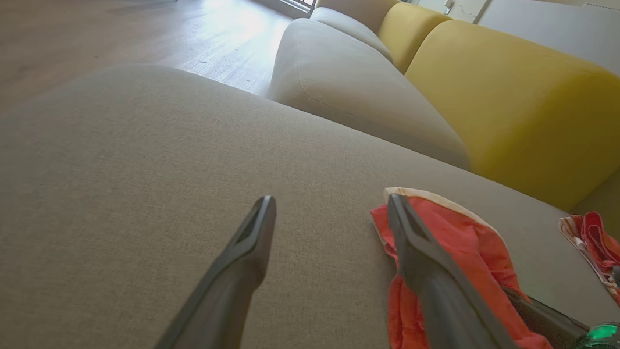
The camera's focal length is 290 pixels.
1. What's the spatial distance between the spot at <577, 159> and the garment at <474, 248>?
A) 0.177 metres B) 0.731 metres C) 0.087 metres D) 0.359 metres
B
2. How big is the depth gap between the spot at <71, 13> and the spot at <104, 145>?
A) 1.081 metres B) 1.546 metres C) 0.756 metres D) 0.528 metres
A
3. Estimate the camera's range to the spot at <272, 145>.
A) 0.337 metres B) 1.450 metres C) 0.892 metres D) 0.548 metres
A
4. Camera distance of the garment at <474, 248>?
A) 0.238 metres B) 0.489 metres
A
